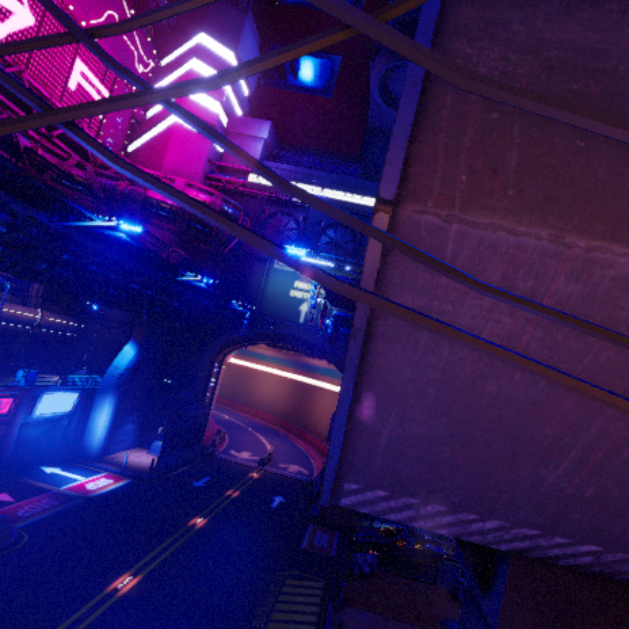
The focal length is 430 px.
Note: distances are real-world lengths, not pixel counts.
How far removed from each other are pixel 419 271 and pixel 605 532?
4.53 metres

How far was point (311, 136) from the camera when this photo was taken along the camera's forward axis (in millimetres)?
48754

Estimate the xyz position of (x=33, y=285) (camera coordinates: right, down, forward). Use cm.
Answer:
(-1999, -199, 3202)

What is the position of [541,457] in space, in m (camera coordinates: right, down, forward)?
(2.68, 1.69, 4.91)

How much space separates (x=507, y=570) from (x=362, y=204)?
1366 inches

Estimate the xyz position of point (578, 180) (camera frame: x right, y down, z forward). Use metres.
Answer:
(2.19, -1.10, 3.55)

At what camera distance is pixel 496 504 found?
5618 millimetres

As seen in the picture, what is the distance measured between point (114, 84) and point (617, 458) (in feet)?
126

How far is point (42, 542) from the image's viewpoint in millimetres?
18132

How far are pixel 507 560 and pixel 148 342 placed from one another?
31.1 metres

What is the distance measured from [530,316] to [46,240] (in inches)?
678

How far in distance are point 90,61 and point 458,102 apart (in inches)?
1374

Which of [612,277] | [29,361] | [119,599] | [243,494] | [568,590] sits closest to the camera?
[612,277]

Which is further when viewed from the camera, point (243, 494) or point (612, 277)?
point (243, 494)

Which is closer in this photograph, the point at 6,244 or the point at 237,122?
the point at 6,244

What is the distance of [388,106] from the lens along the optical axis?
37.1 m

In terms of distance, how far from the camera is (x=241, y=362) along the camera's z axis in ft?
252

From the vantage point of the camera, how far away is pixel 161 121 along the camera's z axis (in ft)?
129

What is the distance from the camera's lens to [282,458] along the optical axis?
44.8 meters

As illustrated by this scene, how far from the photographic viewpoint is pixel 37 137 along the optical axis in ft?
84.2

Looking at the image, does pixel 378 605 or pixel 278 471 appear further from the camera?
pixel 278 471

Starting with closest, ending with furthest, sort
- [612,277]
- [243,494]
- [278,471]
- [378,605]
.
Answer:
[612,277], [378,605], [243,494], [278,471]

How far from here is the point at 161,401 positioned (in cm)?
3615
